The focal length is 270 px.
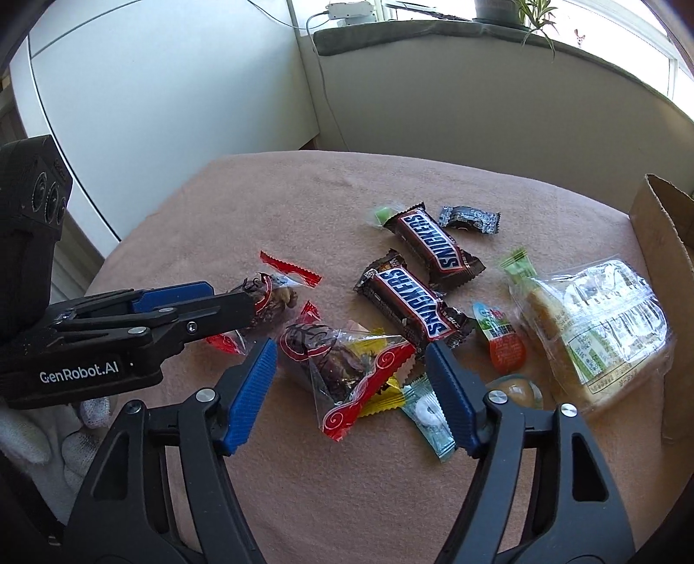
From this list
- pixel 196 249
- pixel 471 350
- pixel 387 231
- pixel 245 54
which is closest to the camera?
pixel 471 350

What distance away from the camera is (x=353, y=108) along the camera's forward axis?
61.4 centimetres

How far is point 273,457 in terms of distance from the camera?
0.12m

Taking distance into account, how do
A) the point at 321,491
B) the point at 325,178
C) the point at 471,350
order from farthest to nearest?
the point at 325,178
the point at 471,350
the point at 321,491

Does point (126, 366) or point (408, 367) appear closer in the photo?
point (126, 366)

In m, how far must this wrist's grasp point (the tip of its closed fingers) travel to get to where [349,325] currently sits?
0.03

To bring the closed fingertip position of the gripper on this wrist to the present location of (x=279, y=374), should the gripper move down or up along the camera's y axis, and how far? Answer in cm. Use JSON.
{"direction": "down", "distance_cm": 2.3}

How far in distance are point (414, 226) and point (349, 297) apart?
69 millimetres

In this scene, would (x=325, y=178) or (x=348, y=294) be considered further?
(x=325, y=178)

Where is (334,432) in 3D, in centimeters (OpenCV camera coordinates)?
(-0.6, 6.8, 10.1)

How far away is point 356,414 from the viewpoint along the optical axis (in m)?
0.11

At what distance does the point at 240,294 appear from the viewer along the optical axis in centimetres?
12.7

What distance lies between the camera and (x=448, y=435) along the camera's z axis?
0.11 meters

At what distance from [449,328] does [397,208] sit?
0.417 feet

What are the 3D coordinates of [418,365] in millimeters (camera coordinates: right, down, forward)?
(39, 51, 141)

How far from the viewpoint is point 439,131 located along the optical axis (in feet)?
1.85

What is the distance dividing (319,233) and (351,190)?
0.212ft

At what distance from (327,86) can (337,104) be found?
0.06 metres

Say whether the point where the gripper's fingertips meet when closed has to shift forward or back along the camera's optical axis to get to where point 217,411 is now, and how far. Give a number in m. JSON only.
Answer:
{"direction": "back", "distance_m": 0.062}

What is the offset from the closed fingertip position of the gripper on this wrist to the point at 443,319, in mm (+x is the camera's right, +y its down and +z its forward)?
(52, -11, 13)

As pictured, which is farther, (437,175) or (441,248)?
(437,175)

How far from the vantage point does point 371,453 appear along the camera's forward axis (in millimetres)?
113

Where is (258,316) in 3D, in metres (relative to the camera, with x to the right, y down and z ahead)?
(-0.055, 0.026, 0.157)

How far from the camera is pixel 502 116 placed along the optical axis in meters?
0.46

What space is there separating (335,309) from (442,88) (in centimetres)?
58.5

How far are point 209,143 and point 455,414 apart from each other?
0.56 m

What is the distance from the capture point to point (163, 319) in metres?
0.09
